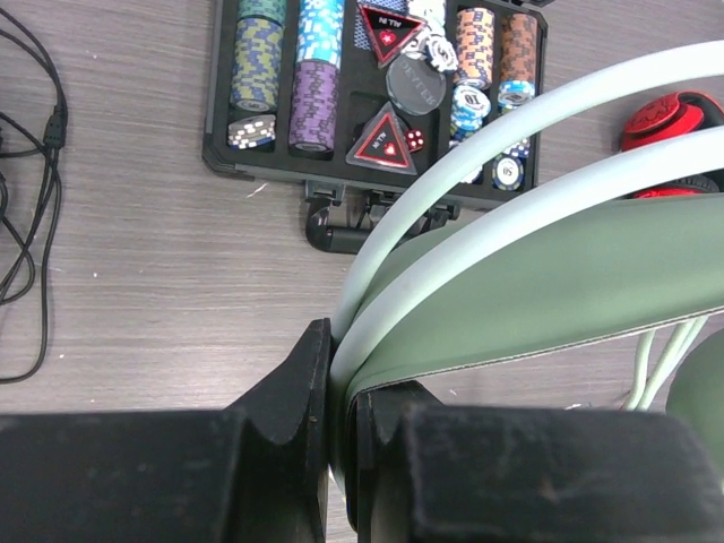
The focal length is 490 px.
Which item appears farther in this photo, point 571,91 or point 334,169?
point 334,169

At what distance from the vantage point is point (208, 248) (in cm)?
44.5

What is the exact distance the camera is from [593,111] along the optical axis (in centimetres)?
60.6

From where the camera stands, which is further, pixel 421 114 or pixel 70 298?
pixel 421 114

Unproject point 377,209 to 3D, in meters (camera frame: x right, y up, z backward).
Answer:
(0.014, 0.059, -0.474)

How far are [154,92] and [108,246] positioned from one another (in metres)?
0.142

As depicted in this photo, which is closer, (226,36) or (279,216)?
(226,36)

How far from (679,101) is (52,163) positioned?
2.174 ft

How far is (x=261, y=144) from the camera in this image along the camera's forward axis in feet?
1.316

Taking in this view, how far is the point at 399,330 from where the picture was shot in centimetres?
9.8

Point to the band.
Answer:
(594, 260)

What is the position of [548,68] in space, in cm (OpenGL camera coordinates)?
(22.0, 24.0, -58.2)

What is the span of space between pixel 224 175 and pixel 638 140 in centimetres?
47.7

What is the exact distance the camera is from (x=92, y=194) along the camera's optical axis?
41.1 cm

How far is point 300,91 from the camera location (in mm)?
412

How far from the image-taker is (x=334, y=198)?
1.445 feet

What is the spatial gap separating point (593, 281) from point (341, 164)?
36.1 cm

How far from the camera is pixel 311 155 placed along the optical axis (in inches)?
17.24
